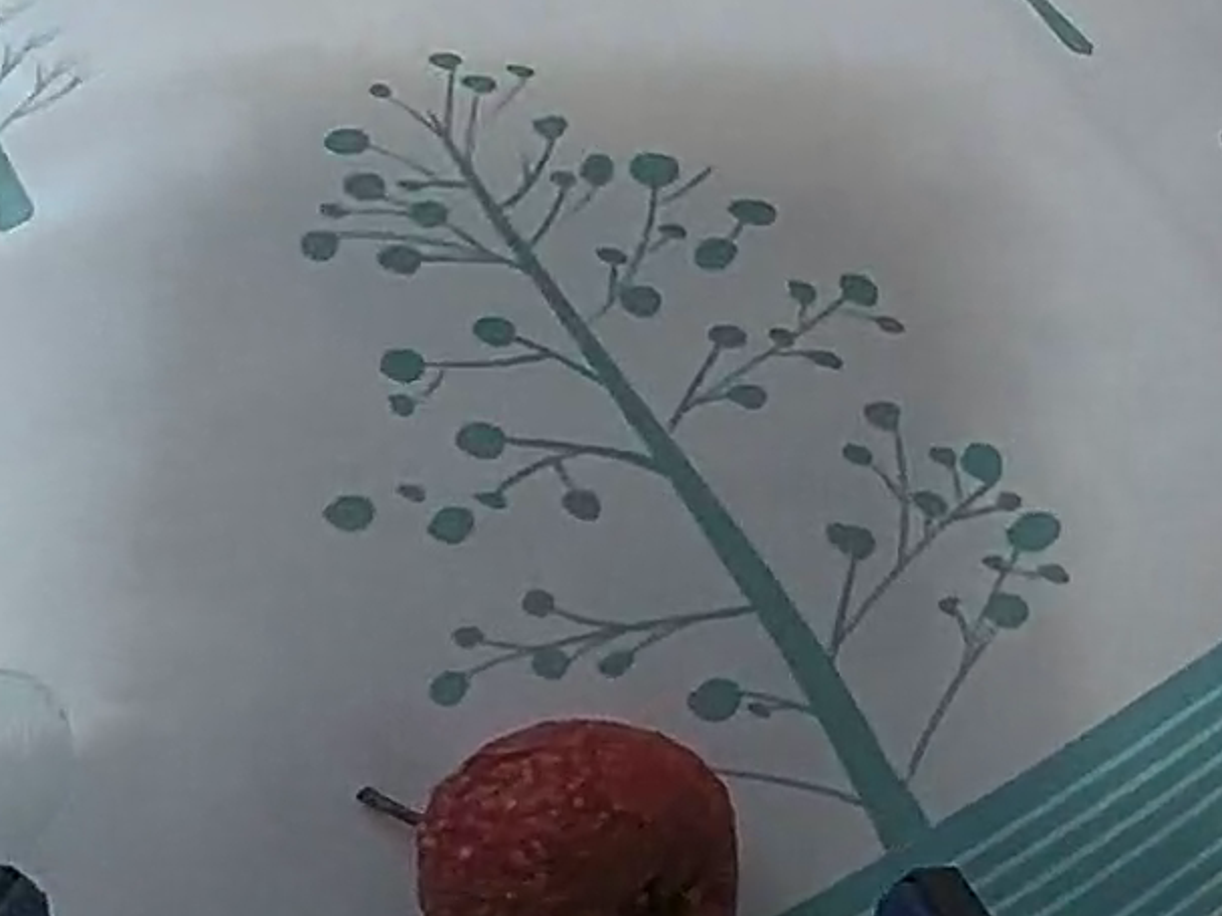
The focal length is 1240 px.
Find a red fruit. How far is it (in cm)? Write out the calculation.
Location: (578, 876)
Endpoints: (415, 890), (739, 873)
Size in the image = sqrt((739 - 415)^2 + (890 - 873)^2) = 324 px
Actual size: about 3.1 cm
Distance = focal length * actual size / size in the image = 1240 * 3.1 / 324 = 11.9 cm
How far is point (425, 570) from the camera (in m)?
0.148
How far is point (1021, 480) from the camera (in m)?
0.146
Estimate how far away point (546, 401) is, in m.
0.154
